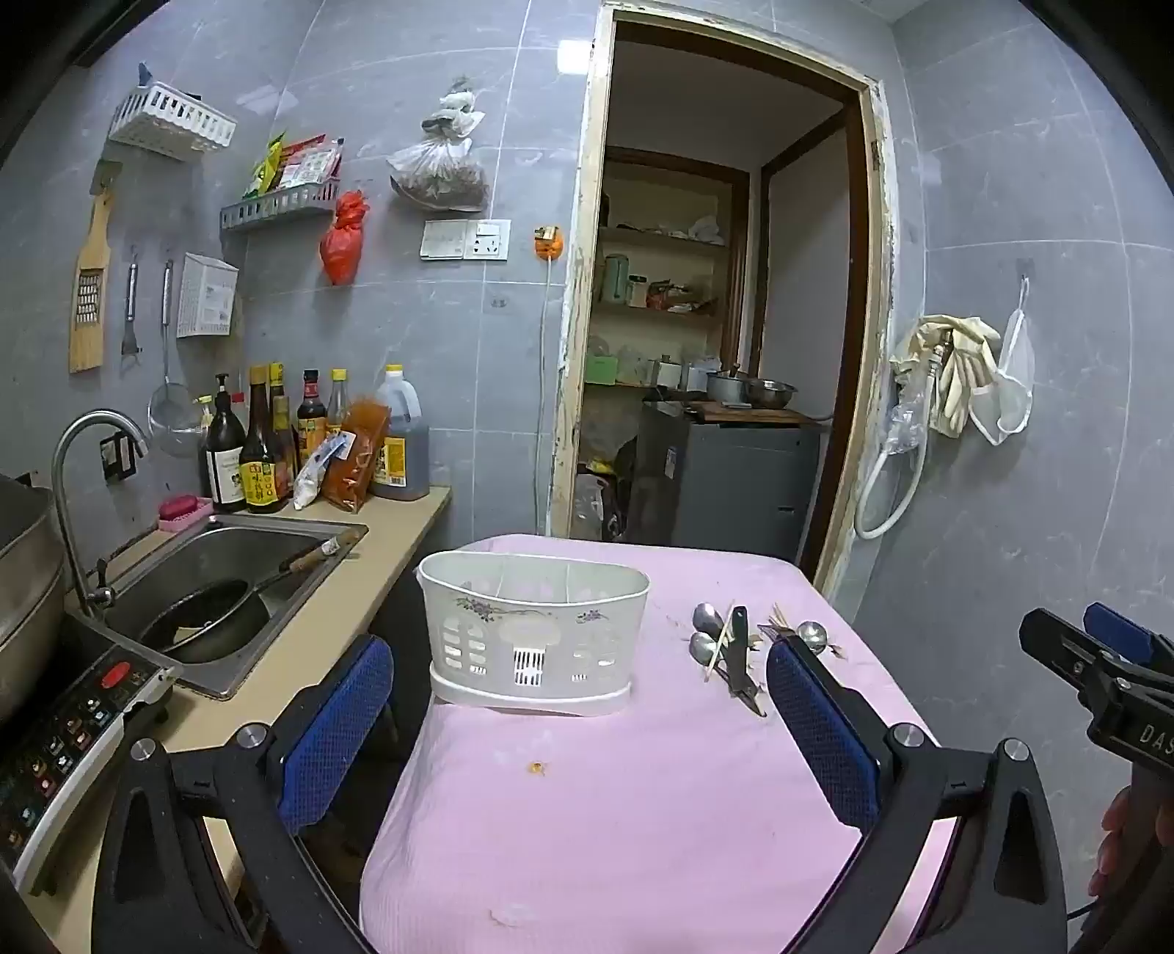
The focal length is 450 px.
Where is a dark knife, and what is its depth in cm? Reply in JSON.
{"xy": [737, 646], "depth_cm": 48.5}
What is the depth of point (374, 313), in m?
0.78
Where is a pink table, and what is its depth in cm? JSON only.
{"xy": [624, 807], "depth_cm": 28.4}
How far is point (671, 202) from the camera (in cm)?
186.6
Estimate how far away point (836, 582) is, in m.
1.05
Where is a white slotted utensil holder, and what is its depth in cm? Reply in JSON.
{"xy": [535, 630], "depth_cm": 34.1}
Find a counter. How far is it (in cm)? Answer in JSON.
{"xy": [330, 630], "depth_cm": 43.1}
